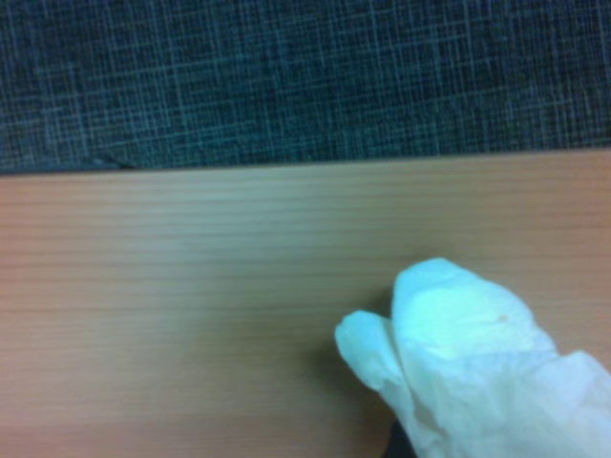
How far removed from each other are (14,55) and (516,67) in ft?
1.757

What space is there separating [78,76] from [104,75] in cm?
2.7

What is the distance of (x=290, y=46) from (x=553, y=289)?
20.39 inches

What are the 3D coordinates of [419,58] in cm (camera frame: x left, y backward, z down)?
(-11.4, -62.0, -18.7)

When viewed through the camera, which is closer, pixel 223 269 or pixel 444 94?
pixel 223 269

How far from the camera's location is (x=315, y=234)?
14.9cm

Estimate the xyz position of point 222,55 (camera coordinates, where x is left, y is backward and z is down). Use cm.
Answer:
(9.7, -61.4, -18.8)

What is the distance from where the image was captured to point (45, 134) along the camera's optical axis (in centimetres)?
62.0

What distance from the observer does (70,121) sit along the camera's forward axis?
2.033ft

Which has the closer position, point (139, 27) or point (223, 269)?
point (223, 269)

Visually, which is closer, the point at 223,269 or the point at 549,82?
the point at 223,269

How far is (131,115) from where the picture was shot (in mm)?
620

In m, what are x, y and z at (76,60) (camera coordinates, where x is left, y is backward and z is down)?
(0.251, -0.612, -0.182)

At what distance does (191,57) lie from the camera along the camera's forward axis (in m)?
0.614

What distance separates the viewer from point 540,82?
2.063 feet

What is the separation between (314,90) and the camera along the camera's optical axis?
24.41 inches

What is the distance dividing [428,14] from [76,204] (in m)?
0.551

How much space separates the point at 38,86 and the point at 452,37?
0.445 meters

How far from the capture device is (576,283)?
0.501ft

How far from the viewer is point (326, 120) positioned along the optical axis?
624 mm

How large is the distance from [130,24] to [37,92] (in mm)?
123
